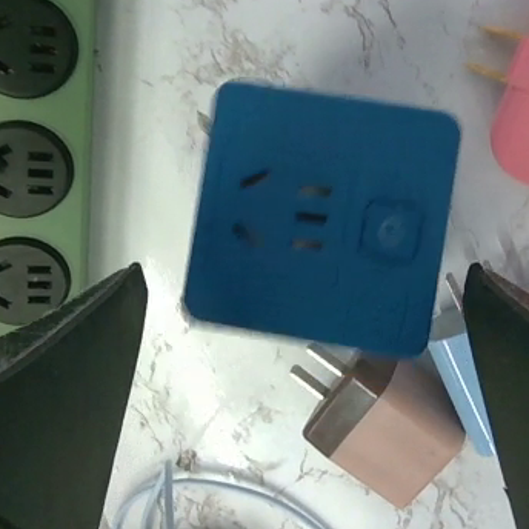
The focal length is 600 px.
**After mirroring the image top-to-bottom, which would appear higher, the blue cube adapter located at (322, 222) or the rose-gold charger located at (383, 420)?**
the rose-gold charger

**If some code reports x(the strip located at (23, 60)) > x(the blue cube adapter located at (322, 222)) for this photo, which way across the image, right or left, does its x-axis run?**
left

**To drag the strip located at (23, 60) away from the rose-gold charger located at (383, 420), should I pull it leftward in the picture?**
yes

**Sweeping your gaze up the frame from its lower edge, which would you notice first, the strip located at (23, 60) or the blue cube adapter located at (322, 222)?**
the blue cube adapter

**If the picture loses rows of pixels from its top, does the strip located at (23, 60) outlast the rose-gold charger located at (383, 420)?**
no

